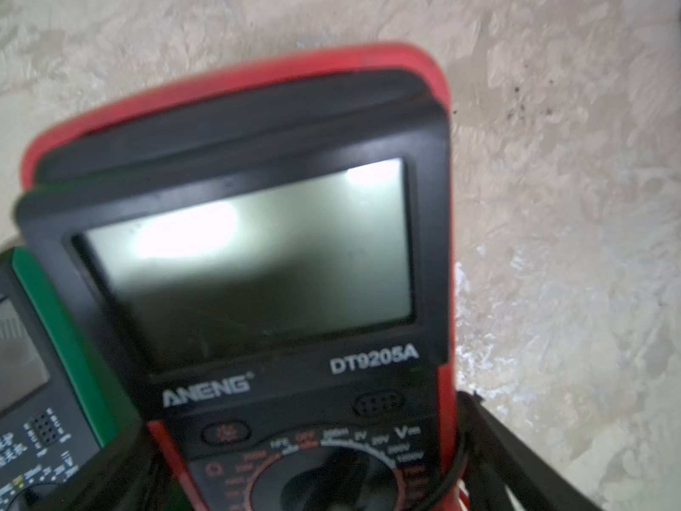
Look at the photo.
* **fingertip-to-red ANENG multimeter at (233, 213) displacement:** left 0.02 m / up 0.07 m / back 0.01 m
* **the green multimeter at (20, 401) horizontal offset from tool tip:** left 0.12 m
* **the green multimeter at (20, 401) distance from viewpoint:** 0.11 m
